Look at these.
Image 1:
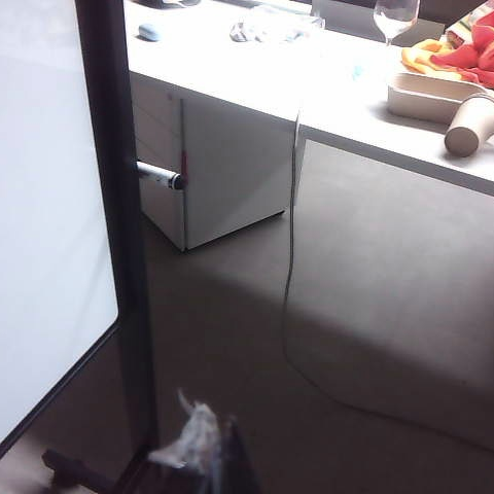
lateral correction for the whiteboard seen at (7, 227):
Left.
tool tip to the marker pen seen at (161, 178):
0.39 meters.
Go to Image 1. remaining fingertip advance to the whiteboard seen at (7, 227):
0.25 meters.
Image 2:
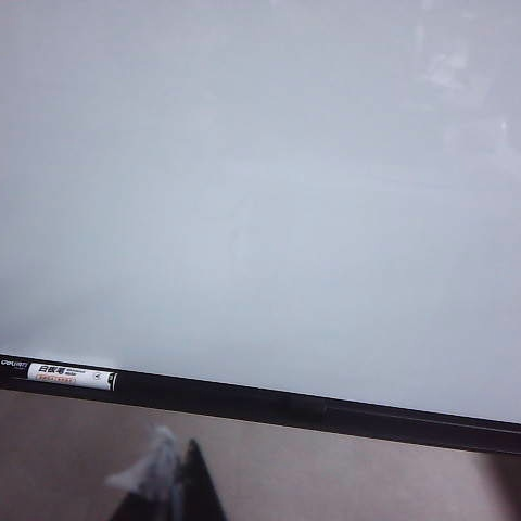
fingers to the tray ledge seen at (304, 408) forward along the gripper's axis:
0.27 meters.
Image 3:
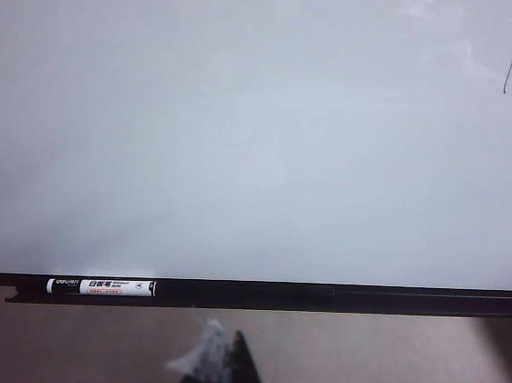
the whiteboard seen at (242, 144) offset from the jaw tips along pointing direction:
0.30 meters.
